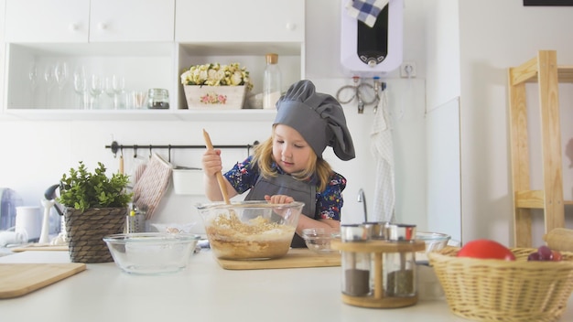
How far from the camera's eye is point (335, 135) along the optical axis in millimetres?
1582

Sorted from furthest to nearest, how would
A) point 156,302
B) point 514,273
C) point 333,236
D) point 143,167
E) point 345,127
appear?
1. point 143,167
2. point 345,127
3. point 333,236
4. point 156,302
5. point 514,273

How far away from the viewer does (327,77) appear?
2518mm

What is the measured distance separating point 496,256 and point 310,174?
102 cm

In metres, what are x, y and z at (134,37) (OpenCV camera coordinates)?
(-0.68, -0.55, 2.29)

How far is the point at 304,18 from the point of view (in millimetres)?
2289

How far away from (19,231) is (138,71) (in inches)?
36.6

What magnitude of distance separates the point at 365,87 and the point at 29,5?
160 centimetres

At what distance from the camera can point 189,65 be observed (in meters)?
2.51

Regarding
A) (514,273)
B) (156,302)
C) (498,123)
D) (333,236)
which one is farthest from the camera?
(498,123)

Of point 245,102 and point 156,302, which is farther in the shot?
point 245,102

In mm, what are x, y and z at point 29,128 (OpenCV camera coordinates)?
(-1285, -163, 2564)

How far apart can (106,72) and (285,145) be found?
1.41 metres

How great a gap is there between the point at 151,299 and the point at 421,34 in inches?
85.3

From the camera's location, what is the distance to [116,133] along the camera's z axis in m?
2.54

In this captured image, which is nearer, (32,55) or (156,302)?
(156,302)

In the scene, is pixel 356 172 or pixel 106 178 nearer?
pixel 106 178

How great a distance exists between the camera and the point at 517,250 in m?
0.79

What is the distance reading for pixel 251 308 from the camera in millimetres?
657

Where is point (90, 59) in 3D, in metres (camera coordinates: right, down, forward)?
(-0.98, -0.51, 2.57)

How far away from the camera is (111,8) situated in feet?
7.53

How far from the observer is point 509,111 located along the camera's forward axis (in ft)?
6.62

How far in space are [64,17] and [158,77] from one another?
49 cm
